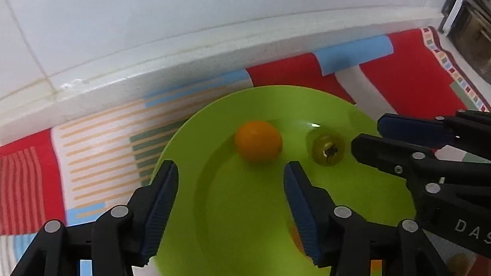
[request] whats closer to the camera the green plate or the yellow fruit at 258,140
[reply] The green plate.
[request] How wide is the yellow fruit at 258,140, for grasping purposes?
[reply] ~0.037 m.
